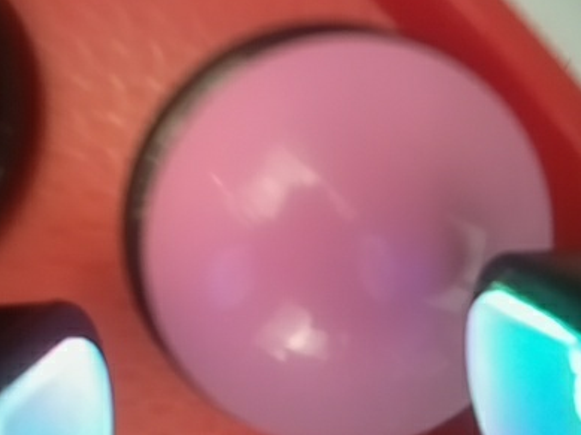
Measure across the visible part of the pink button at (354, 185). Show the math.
True size ≈ 7.0 cm
Opposite edges: (235, 416), (426, 47)
Apparent size = √((426 - 235)² + (416 - 47)²) = 416 px
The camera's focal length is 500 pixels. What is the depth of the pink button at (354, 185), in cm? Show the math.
Distance from the camera = focal length × true size / apparent size = 500 × 7.0 / 416 = 8.4 cm
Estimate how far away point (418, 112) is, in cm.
8.3
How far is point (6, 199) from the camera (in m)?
0.109
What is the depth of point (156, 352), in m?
0.112
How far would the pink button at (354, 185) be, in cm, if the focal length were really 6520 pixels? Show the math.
Distance from the camera = focal length × true size / apparent size = 6520 × 7.0 / 416 = 109.7 cm
